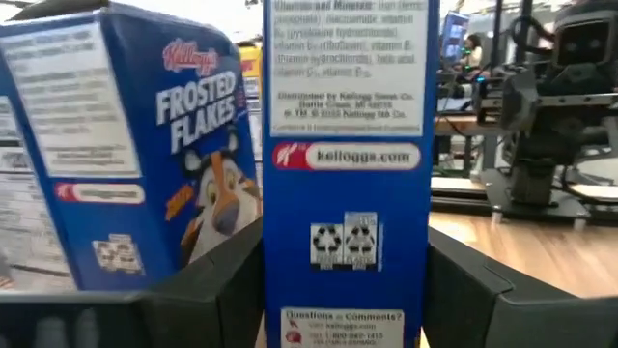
The picture puts the narrow printed side panel at pixel (x=345, y=193) at a depth of 7.5 centimeters.
Comparing pixel (x=538, y=41) with pixel (x=180, y=255), the object at greater depth is pixel (x=538, y=41).
As the crow flies, pixel (x=180, y=255) to the narrow printed side panel at pixel (x=345, y=193) is 6.2 centimeters.
Straight-line distance, pixel (x=388, y=85) to pixel (x=538, y=41): 43.4 centimeters.
Checking pixel (x=443, y=127) against pixel (x=388, y=85), the one with less depth is pixel (x=388, y=85).
Pixel (x=424, y=16) is at a depth of 6.8 centimeters.
